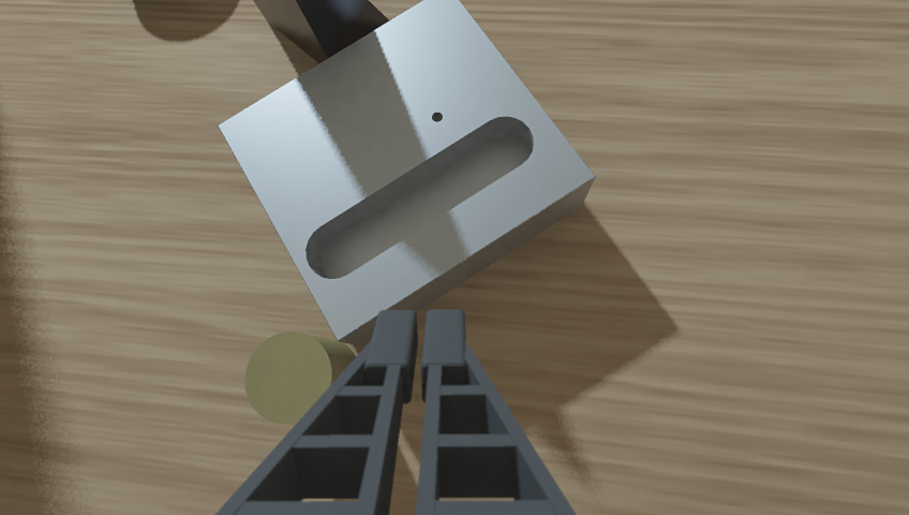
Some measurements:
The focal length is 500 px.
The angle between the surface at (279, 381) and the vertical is 90 deg.
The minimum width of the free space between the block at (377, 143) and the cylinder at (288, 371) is 0.7 cm.
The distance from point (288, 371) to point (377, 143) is 12.9 cm.
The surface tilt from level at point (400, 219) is 0 deg.
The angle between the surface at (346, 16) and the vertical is 0 deg.
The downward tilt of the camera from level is 76 deg.
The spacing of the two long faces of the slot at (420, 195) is 3.1 cm.
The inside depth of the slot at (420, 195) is 2.5 cm.
